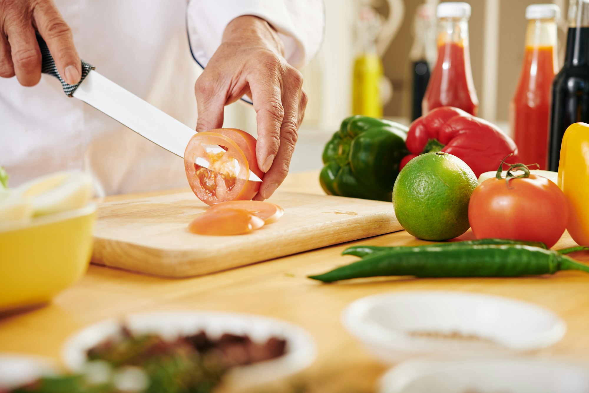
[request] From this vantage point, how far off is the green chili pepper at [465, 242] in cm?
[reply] 60.8 centimeters
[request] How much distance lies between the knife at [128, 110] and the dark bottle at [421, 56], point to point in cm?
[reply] 75.3 centimeters
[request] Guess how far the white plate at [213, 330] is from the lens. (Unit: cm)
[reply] 48.1 centimeters
